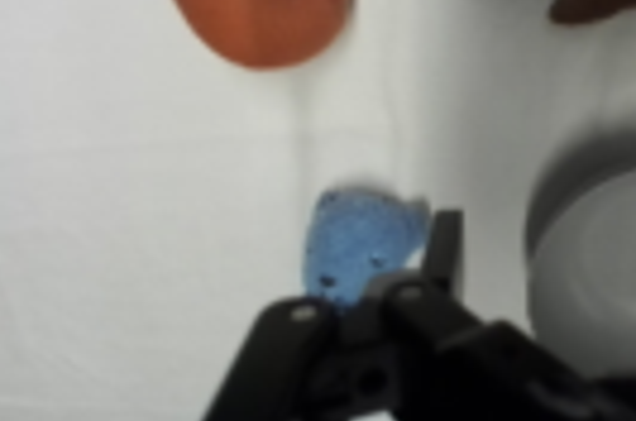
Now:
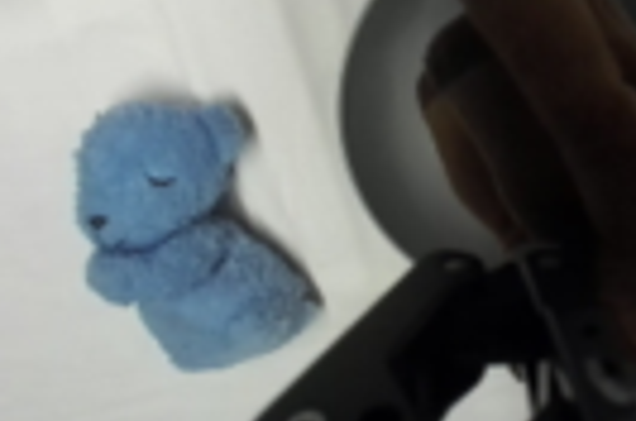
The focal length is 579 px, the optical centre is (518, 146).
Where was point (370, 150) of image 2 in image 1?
[539, 277]
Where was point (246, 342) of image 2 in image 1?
hidden
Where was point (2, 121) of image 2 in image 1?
[241, 178]
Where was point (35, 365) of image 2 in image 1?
[179, 360]
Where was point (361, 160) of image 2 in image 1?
[534, 284]
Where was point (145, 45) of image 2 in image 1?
[375, 153]
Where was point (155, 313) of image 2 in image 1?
hidden
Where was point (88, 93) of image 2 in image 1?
[317, 174]
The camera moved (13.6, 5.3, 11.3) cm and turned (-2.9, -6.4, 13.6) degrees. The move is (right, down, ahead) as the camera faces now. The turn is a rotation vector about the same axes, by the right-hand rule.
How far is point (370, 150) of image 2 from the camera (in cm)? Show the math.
Match in image 1: (539, 277)
Lens distortion: small
Without the rotation = (539, 277) rotated by (2.9, 6.4, -13.6) degrees = (630, 232)
Parallax in x = 630 - 370 = 260 px
Pixels from centre = 630 - 518 = 112 px
Depth = (focal length * move right - pixels from centre * move ahead) / parallax = (579 * 13.6 - 112 * 11.3) / 260 = (7874.4 - 1265.6) / 260 = 6608.8 / 260 = 25.4 cm
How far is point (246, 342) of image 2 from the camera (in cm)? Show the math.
Match in image 1: hidden, so can't triangulate
Depth: about 29.7 cm
